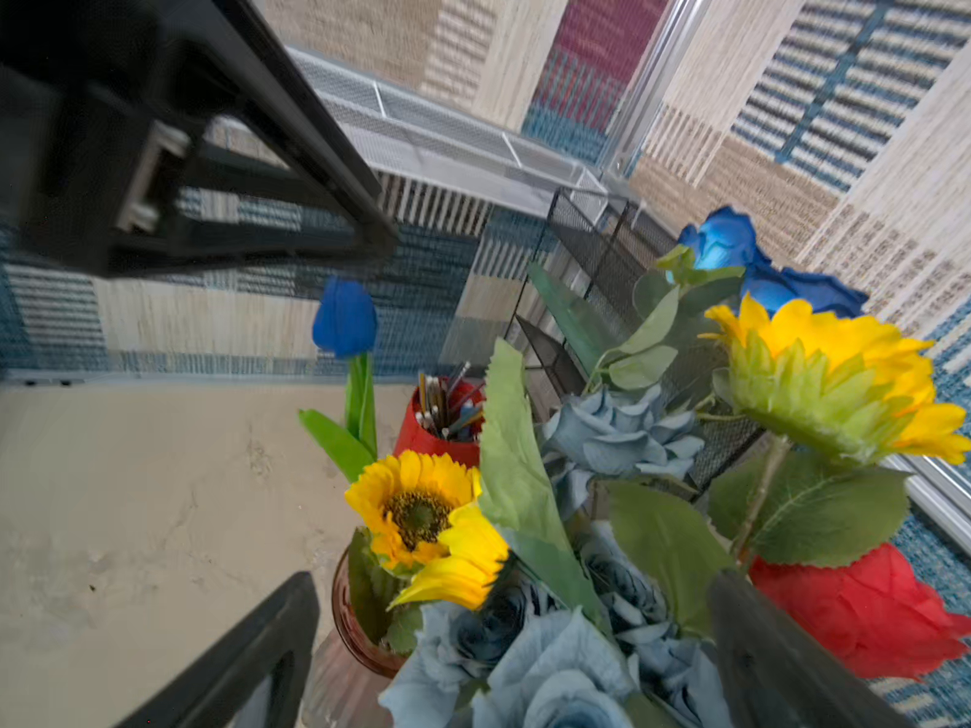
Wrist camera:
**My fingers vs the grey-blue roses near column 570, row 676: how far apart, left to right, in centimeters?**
1.6 right

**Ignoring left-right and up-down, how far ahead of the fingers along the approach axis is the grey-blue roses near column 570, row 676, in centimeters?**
1.2

